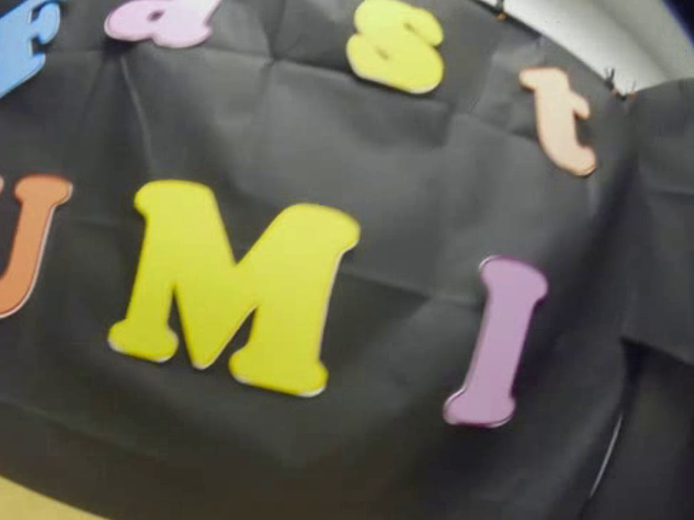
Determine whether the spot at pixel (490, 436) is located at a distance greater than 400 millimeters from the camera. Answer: Yes
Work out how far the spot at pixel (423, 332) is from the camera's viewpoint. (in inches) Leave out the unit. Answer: 26.8
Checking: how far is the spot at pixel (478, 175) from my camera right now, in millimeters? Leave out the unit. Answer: 775
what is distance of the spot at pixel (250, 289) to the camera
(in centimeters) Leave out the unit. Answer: 64.4
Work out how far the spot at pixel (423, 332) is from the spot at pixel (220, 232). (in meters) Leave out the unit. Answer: 0.355
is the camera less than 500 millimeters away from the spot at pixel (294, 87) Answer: No
